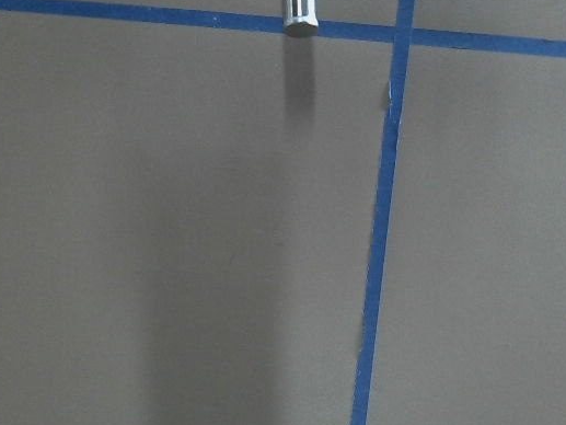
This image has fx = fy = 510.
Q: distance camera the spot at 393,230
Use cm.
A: 32.0 cm
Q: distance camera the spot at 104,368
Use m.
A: 0.342 m
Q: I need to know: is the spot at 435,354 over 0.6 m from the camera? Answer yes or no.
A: no
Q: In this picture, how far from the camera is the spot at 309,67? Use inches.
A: 12.6 in
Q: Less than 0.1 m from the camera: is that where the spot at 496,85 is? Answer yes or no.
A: no
